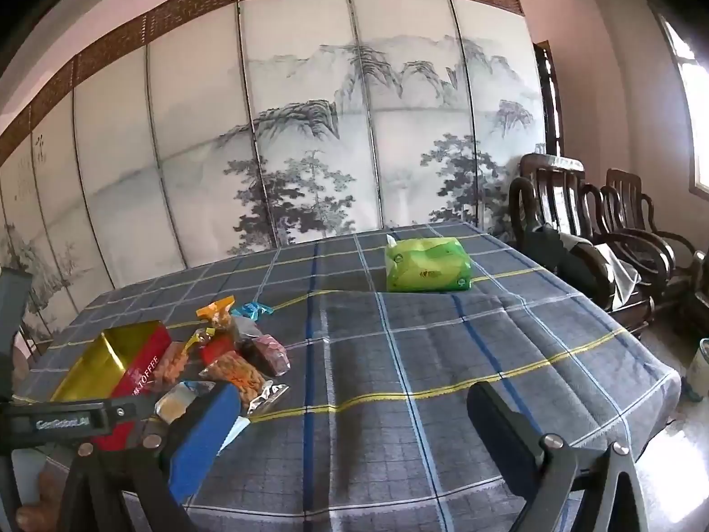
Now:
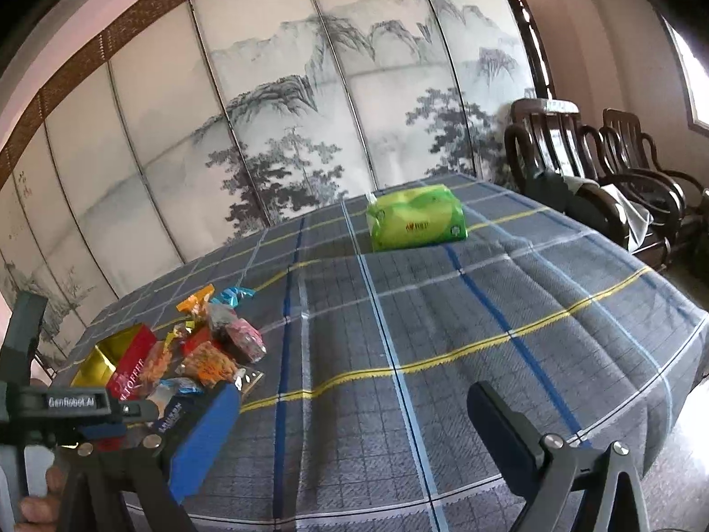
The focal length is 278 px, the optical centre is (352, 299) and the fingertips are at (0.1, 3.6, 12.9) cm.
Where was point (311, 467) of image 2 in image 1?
[340, 469]
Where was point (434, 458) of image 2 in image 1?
[439, 465]
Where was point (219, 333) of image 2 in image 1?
[244, 344]
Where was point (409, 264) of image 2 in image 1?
[420, 307]
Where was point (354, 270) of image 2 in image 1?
[373, 306]
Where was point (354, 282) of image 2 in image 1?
[373, 317]
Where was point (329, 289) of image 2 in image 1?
[351, 320]
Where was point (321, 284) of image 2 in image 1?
[344, 315]
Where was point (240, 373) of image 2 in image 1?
[267, 384]
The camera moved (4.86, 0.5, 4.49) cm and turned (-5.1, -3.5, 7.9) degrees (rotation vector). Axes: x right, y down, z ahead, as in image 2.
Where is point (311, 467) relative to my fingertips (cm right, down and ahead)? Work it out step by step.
Same point in image 1: (340, 469)
Lens distortion: too large to triangulate
Depth by eye ≈ 16.5 cm
Right of the camera ≈ -2.8 cm
Down from the camera ≈ 11.6 cm
From the fingertips = (right, down, depth) - fingertips = (-2.8, 11.6, 16.5) - (0.1, 3.6, 12.9) = (-2.9, 8.0, 3.6) cm
Between the fingers? no
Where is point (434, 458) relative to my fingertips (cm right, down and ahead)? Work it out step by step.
Same point in image 1: (439, 465)
Lens distortion: too large to triangulate
Depth by eye ≈ 15.1 cm
Right of the camera ≈ 5.3 cm
Down from the camera ≈ 10.2 cm
From the fingertips = (right, down, depth) - fingertips = (5.3, 10.2, 15.1) - (0.1, 3.6, 12.9) = (5.2, 6.6, 2.2) cm
Between the fingers? no
